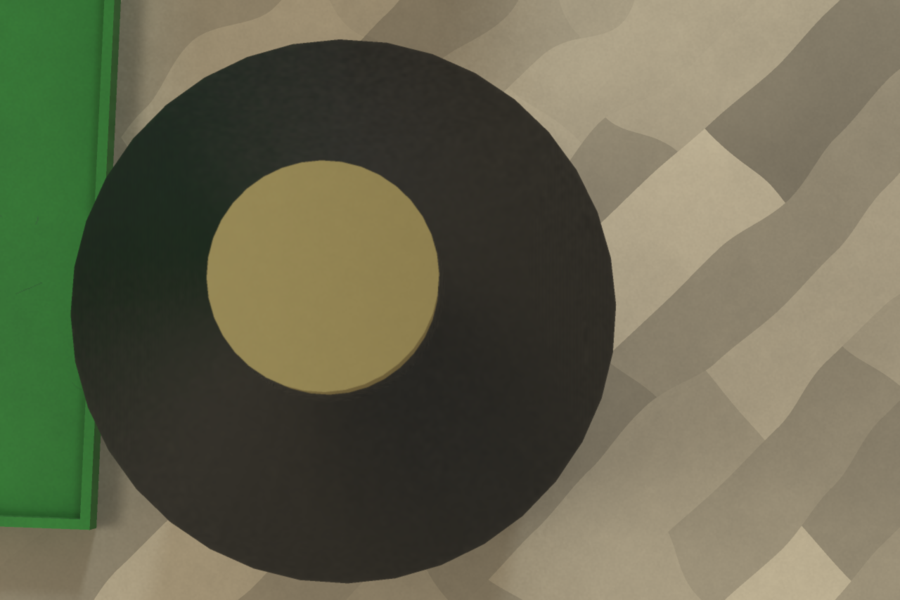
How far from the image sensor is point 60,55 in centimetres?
62.5

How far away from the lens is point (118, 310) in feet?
1.224

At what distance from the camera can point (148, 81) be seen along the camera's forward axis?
62.8cm

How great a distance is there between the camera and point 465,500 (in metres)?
0.376

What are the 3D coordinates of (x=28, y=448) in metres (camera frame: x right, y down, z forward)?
(-0.107, 0.038, 0.619)

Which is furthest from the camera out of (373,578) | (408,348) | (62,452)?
(62,452)

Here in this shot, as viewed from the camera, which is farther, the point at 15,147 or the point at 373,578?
the point at 15,147

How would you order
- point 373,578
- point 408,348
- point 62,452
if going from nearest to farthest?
point 408,348
point 373,578
point 62,452

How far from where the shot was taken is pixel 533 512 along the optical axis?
62.3cm

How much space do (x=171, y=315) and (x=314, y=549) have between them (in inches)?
1.91

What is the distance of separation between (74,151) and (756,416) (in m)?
0.188

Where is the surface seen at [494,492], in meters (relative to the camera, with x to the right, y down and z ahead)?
(0.007, 0.030, 0.379)

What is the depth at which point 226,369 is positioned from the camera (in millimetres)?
344

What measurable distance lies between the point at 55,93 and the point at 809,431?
212 mm

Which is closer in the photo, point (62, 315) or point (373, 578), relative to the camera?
point (373, 578)

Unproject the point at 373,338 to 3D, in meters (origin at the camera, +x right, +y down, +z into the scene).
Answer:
(-0.010, 0.005, 0.314)

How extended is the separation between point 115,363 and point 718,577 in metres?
0.280

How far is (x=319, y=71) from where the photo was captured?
1.251 feet

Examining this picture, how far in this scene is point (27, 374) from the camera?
2.035ft

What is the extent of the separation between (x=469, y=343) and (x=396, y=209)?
0.130ft

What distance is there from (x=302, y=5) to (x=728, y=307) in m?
0.135

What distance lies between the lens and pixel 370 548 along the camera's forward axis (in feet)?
1.245
